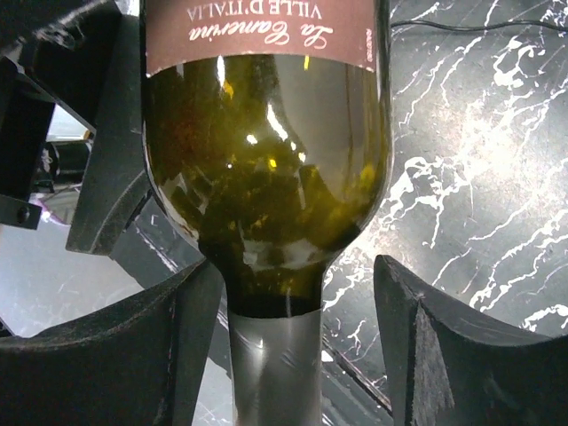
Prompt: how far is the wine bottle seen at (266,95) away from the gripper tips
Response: 3 in in a straight line.

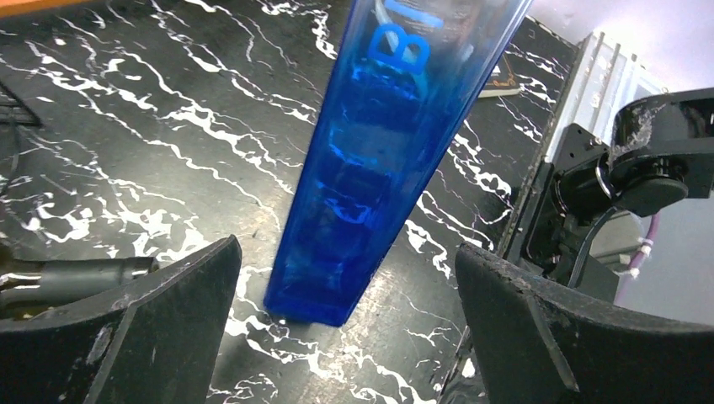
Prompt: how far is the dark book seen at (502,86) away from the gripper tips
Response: 15 in in a straight line.

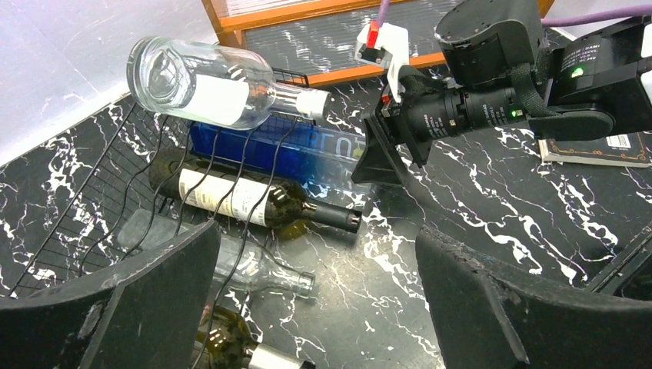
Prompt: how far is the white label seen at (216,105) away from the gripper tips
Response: 12 in in a straight line.

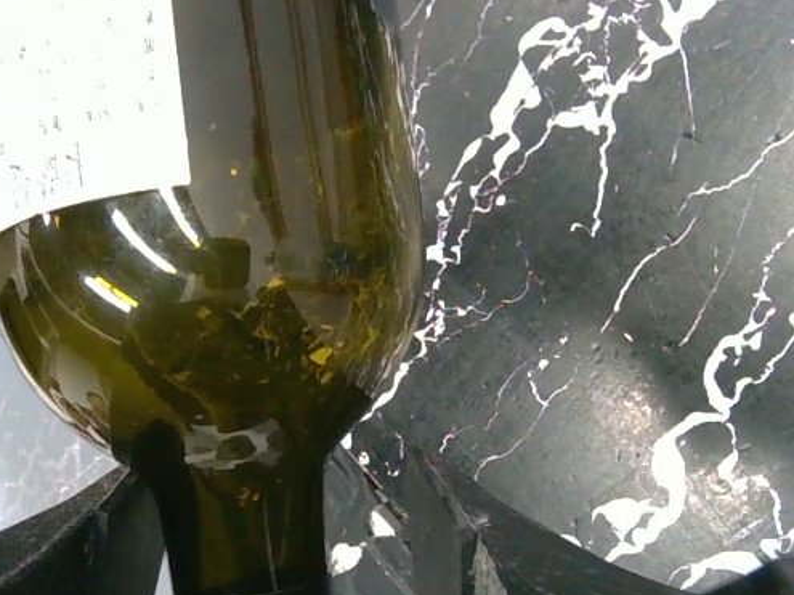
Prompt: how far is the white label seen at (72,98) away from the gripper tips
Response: 3 in in a straight line.

